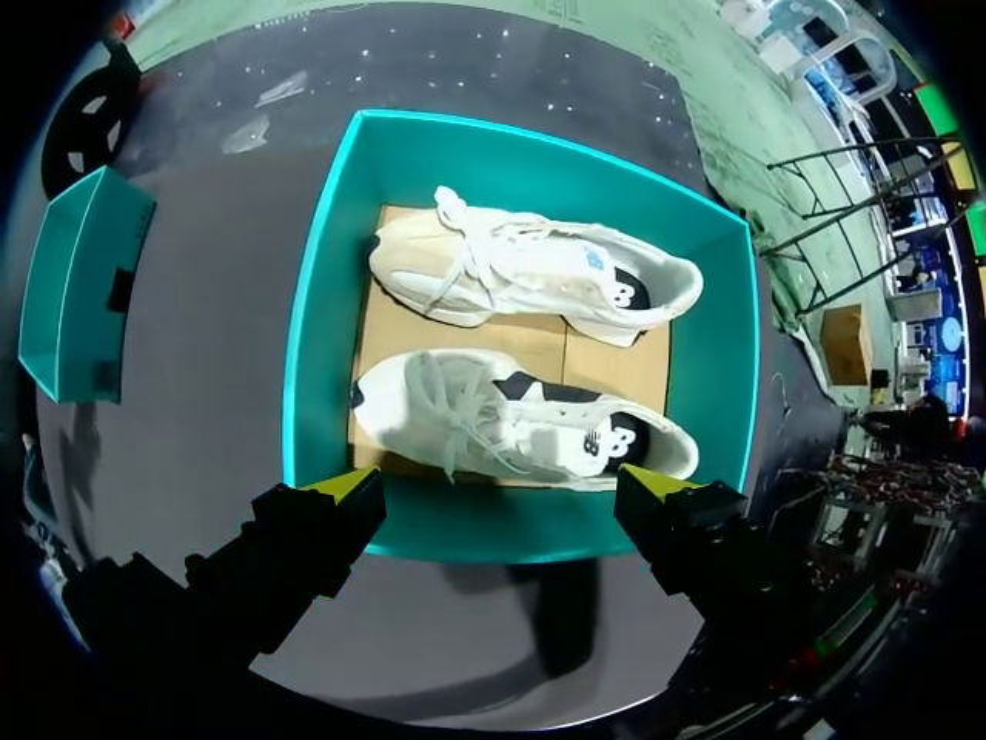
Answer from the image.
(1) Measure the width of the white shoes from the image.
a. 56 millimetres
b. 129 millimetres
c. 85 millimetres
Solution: c
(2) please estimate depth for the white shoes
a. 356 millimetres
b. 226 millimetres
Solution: b
